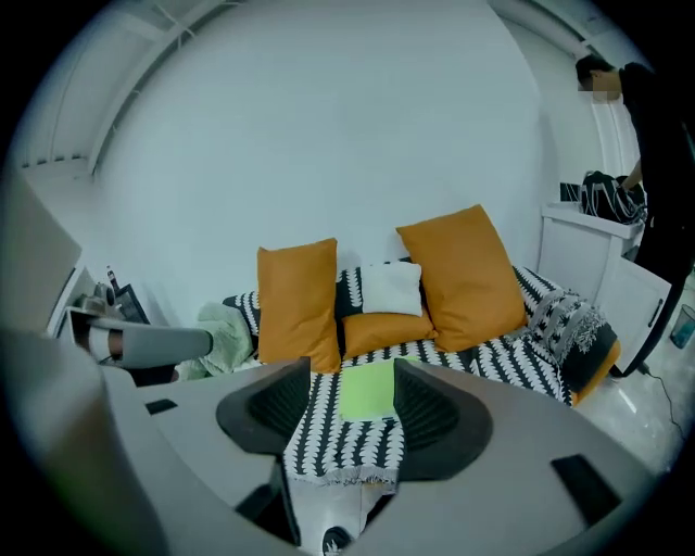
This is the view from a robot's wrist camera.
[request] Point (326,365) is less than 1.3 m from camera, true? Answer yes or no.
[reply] Yes.
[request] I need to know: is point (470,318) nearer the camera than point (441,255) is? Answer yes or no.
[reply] Yes.
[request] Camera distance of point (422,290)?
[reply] 0.595 m.
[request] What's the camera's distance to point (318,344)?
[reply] 0.567 m.
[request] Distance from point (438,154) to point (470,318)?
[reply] 0.653 m.
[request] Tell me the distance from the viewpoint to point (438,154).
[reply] 0.529 m.
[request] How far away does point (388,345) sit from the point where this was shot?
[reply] 0.601 m.
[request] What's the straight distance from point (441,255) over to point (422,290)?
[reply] 0.147 m.
